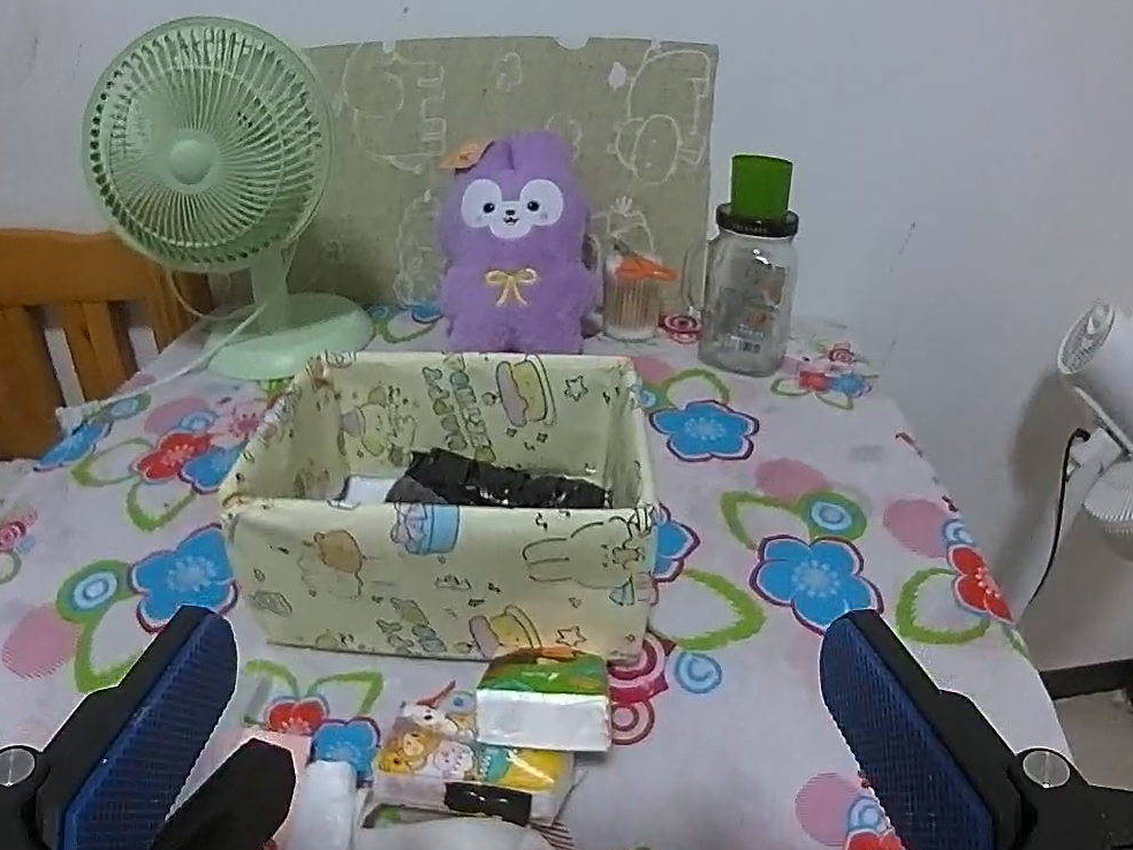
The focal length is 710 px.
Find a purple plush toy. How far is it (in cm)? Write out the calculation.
Location: (516, 263)
Edge pixels: (440, 247), (583, 240)
Size in pixels = sqrt((583 - 440)^2 + (247 - 240)^2) = 143 px
True size: about 13.1 cm
Depth = focal length * true size / size in pixels = 710 * 13.1 / 143 = 65.0 cm
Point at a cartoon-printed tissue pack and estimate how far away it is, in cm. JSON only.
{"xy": [470, 759], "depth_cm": 25.1}
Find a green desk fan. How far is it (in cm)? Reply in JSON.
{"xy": [217, 176], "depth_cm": 48.7}
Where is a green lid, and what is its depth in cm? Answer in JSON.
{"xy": [762, 187], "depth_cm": 54.2}
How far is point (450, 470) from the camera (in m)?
0.415
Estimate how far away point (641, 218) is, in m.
0.697
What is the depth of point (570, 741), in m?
0.253
